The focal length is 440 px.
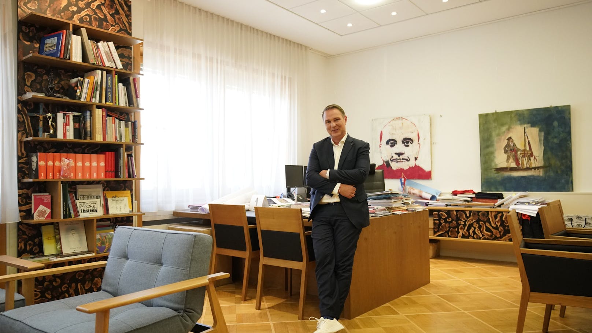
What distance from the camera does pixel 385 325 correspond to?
3205mm

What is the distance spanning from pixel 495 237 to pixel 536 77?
2.09 metres

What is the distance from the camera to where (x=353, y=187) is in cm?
314

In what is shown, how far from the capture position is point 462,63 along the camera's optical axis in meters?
6.12

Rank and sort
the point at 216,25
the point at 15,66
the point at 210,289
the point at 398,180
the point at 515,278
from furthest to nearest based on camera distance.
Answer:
the point at 398,180
the point at 216,25
the point at 515,278
the point at 15,66
the point at 210,289

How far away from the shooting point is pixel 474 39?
6.01m

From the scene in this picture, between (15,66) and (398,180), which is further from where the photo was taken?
(398,180)

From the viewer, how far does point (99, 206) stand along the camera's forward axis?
3836 millimetres

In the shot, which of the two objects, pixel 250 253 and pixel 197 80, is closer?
pixel 250 253

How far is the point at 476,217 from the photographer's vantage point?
216 inches

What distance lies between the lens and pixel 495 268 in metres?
5.29

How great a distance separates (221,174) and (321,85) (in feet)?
9.16

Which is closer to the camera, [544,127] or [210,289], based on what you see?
[210,289]

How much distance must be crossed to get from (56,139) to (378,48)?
4971mm

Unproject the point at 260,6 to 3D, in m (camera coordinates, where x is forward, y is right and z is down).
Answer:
(5.22, -0.42, -1.90)

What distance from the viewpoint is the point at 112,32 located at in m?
3.89

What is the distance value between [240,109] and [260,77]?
0.62 metres

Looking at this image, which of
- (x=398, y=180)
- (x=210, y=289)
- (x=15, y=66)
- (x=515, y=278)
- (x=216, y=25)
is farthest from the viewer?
(x=398, y=180)

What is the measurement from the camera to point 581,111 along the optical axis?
5.26 meters

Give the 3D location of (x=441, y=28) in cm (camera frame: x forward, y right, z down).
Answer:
(612, 203, -191)

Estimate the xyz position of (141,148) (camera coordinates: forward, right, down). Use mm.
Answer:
(4625, -1615, -192)

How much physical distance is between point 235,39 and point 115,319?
14.5 feet

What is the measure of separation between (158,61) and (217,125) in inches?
40.9
